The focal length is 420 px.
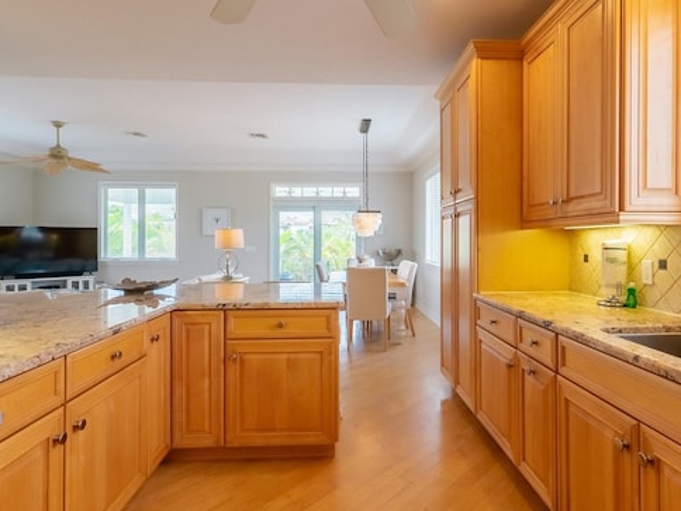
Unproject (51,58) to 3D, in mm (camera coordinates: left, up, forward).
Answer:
(1940, 1341, 3042)

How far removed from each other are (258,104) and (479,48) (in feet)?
10.1

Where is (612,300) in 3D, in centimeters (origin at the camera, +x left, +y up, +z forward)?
(-135, -22, 195)

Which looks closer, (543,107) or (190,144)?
(543,107)

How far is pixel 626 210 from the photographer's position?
1582 millimetres

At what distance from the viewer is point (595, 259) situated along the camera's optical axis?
220 centimetres

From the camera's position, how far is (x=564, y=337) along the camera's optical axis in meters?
1.54

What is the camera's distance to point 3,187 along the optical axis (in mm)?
7257

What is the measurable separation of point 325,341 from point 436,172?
4188 mm

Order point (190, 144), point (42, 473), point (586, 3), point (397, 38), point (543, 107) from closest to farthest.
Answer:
point (42, 473)
point (586, 3)
point (543, 107)
point (397, 38)
point (190, 144)

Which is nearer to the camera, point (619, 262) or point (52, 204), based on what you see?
point (619, 262)

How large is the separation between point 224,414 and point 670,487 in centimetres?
198

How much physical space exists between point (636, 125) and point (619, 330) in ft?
2.72

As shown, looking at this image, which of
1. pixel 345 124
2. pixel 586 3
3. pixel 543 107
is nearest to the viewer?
pixel 586 3

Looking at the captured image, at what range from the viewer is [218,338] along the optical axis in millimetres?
2311

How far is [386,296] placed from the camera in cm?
462

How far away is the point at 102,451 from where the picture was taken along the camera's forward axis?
5.52ft

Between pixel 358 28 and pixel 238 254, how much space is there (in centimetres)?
557

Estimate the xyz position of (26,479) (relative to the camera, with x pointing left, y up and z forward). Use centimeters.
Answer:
(88, -63, 130)

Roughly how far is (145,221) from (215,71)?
530cm

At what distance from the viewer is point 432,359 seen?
13.5 feet

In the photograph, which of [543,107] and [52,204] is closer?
[543,107]

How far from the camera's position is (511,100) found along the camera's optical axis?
236 centimetres
